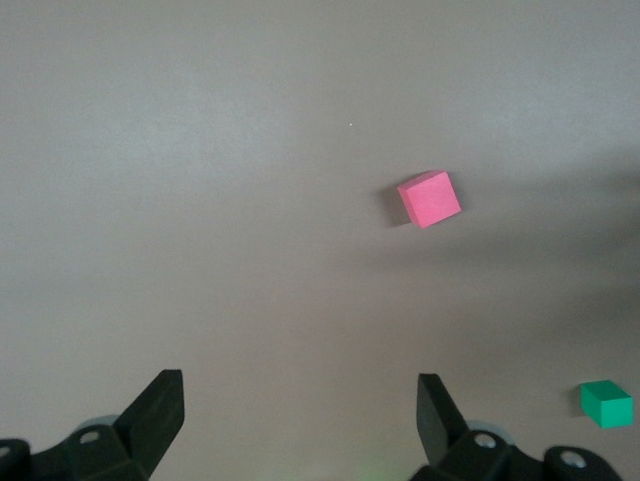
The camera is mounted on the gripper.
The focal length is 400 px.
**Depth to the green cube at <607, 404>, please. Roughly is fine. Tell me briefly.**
61 cm or so.

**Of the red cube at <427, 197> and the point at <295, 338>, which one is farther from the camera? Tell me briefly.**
The point at <295, 338> lies farther out.

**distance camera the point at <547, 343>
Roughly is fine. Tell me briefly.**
Maybe 64 cm.

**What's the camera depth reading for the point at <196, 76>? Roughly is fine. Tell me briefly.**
Around 56 cm.

